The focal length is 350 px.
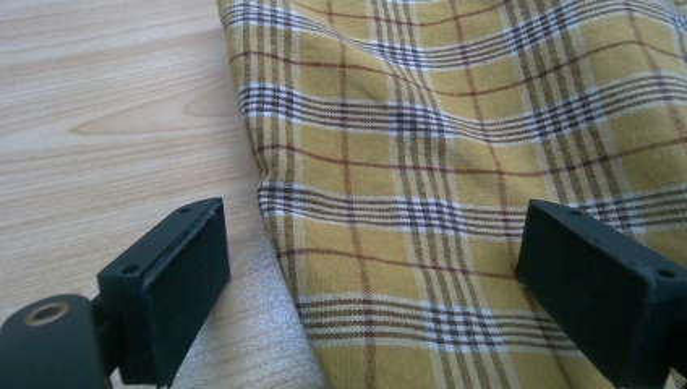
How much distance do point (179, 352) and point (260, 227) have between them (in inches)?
1.78

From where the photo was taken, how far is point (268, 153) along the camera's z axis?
9.7cm

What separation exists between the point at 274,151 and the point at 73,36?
12.5cm

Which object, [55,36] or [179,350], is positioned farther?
[55,36]

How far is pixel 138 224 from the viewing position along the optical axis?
0.11 metres

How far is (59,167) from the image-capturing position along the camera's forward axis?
0.12m

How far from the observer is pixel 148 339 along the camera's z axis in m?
0.06

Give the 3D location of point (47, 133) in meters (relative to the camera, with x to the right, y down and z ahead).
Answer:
(-0.106, -0.022, 0.125)

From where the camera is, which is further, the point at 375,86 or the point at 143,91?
the point at 143,91

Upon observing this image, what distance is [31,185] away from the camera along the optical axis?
0.375ft

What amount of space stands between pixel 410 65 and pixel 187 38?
97 mm

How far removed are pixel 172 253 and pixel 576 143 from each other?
11.1 centimetres

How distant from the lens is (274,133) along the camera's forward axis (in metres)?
0.10

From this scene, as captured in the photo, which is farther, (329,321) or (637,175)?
(637,175)

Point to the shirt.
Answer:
(454, 162)

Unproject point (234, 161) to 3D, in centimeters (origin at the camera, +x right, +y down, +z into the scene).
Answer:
(-3.7, -1.1, 11.9)

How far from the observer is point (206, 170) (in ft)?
0.38

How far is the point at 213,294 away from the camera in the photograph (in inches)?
3.27
